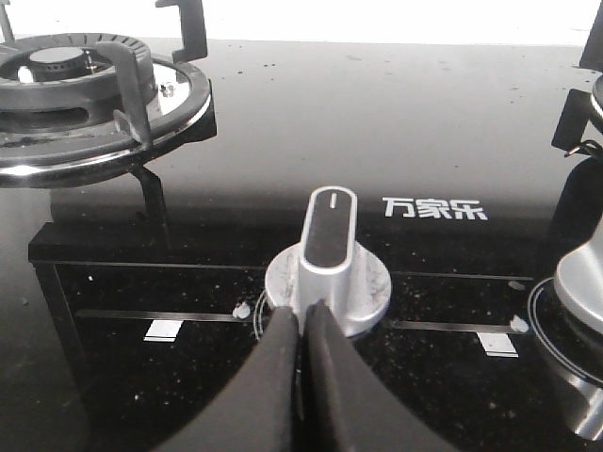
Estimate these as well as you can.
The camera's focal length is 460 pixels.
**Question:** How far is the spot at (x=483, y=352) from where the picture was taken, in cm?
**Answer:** ~15.3 cm

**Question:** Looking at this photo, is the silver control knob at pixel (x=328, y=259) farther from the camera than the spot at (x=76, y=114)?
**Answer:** no

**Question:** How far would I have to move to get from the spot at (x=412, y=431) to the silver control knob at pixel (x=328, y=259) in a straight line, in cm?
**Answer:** ~6.6 cm

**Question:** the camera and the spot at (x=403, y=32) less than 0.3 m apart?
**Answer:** no

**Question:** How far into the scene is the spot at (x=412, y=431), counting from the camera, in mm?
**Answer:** ~66 mm

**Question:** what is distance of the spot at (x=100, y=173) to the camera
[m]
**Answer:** ~0.251 m

